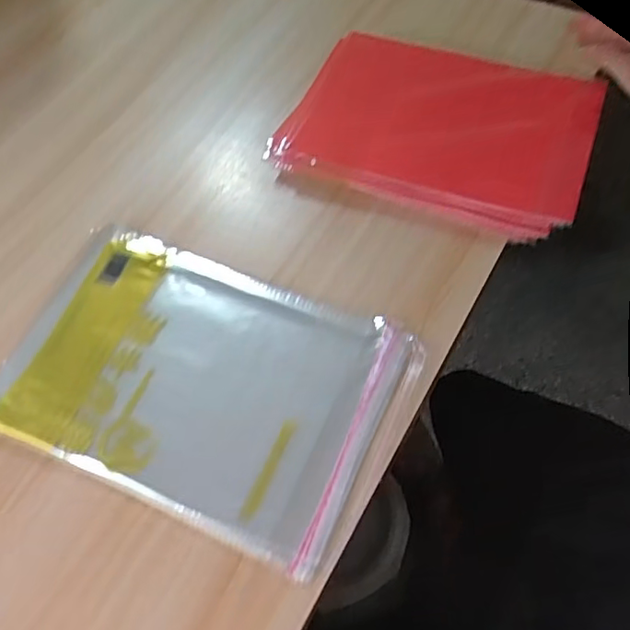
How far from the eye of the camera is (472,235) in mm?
612

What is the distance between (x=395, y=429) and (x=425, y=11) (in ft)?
2.098

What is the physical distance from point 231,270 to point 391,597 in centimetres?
40.5

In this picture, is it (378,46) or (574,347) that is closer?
(378,46)

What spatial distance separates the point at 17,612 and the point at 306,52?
2.193ft

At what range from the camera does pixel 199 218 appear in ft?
2.076

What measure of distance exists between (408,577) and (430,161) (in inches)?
17.89

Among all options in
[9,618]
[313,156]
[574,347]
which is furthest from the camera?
[574,347]

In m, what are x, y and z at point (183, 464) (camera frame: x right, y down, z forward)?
(-0.111, 0.126, 0.512)

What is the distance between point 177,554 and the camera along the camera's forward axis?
1.551 ft

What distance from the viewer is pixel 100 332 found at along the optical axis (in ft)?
1.890

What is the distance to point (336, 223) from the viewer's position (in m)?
0.636

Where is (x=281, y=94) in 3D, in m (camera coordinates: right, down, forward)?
(-0.043, -0.280, 0.771)

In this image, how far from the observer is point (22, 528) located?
19.13 inches

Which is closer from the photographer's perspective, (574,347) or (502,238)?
(502,238)

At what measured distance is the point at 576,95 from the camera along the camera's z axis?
64.8cm

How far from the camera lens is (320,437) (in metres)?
0.518

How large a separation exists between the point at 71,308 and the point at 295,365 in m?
0.230

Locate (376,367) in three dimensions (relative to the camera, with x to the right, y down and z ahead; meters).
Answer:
(0.055, 0.047, 0.543)

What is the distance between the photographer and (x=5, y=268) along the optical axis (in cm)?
63.2

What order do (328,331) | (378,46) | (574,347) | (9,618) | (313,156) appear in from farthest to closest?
1. (574,347)
2. (378,46)
3. (313,156)
4. (328,331)
5. (9,618)

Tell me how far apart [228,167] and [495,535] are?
1.664ft
